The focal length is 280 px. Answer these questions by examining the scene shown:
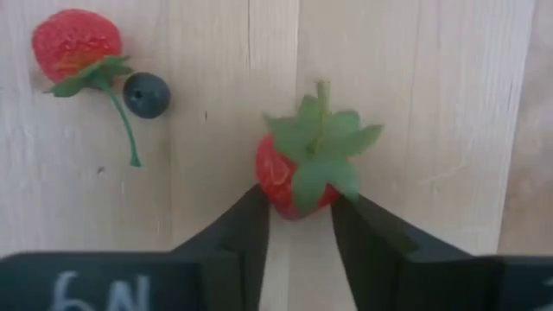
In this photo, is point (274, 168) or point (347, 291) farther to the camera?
point (347, 291)

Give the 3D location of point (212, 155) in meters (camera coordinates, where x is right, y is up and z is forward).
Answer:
(-0.025, -0.001, 0.111)

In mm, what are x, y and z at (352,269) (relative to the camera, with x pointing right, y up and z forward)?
(23, -35, 84)

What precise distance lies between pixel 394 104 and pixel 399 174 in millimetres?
30

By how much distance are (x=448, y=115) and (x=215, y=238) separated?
4.25 inches

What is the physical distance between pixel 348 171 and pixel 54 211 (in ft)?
0.369

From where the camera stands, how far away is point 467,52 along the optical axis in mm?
115

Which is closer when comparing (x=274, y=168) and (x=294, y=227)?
(x=274, y=168)

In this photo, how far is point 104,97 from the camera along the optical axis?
105mm

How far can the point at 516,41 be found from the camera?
117mm

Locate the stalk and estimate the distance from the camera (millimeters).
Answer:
(323, 97), 109 millimeters

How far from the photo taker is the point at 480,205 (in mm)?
125

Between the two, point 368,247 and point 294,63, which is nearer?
point 368,247

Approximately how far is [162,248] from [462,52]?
5.80 inches

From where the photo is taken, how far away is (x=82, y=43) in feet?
0.292

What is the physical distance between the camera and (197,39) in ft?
0.343

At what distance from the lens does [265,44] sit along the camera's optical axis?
0.352ft

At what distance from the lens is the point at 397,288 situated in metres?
0.060
